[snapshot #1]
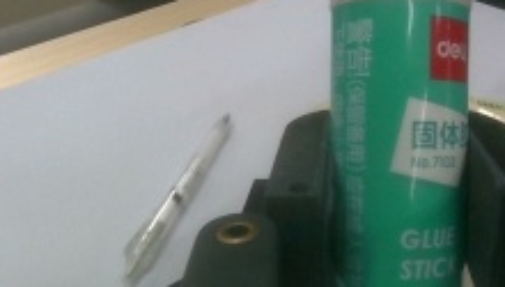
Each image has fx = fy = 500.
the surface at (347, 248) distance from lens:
87 mm
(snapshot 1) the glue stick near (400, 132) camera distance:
82 mm
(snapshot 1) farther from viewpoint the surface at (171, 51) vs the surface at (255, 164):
the surface at (171, 51)
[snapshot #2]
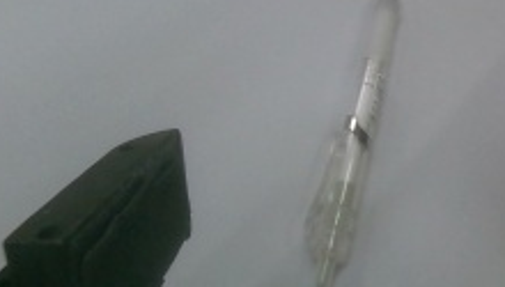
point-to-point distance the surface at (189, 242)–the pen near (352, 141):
68 mm
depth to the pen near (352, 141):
184 mm
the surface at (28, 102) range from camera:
203 mm
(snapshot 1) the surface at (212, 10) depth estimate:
593 mm
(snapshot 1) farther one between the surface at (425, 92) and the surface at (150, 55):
the surface at (150, 55)
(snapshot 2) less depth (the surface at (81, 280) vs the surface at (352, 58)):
the surface at (81, 280)
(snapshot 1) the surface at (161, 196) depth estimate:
323 mm
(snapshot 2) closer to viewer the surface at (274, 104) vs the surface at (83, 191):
the surface at (83, 191)
